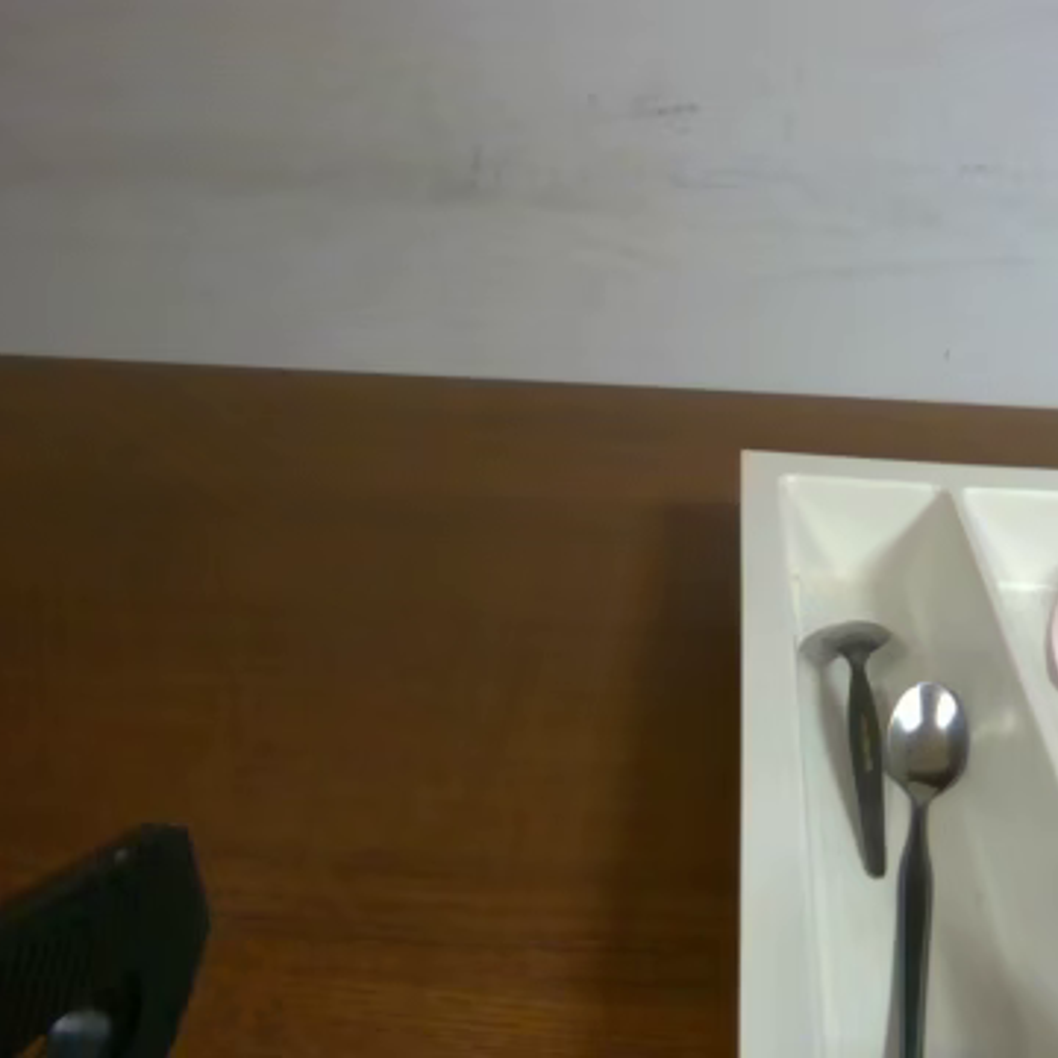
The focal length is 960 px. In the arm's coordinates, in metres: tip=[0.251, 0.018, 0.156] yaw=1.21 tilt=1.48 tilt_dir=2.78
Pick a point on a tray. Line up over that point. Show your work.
Tray: pixel (930, 548)
Where the gripper would land: below the picture
Error right in the picture ≈ 0.120 m
Error up in the picture ≈ 0.289 m
Picture right, in the arm's axes = (cos(yaw), sin(yaw)) = (cos(1.21), sin(1.21)) = (0.353, 0.936)
Picture up, in the arm's axes = (-sin(yaw), cos(yaw)) = (-0.936, 0.353)
Move = error right * picture right + error up * picture up = 0.120 * (0.353, 0.936) + 0.289 * (-0.936, 0.353) = (-0.228, 0.214) m
Goal = tip + move = (0.251, 0.018) + (-0.228, 0.214) = (0.023, 0.232) m
Length of the move = sqrt((-0.228)^2 + 0.214^2) = 0.313 m
Lined up before the move (within 0.02 m)? 0.313 >= 0.02, so no
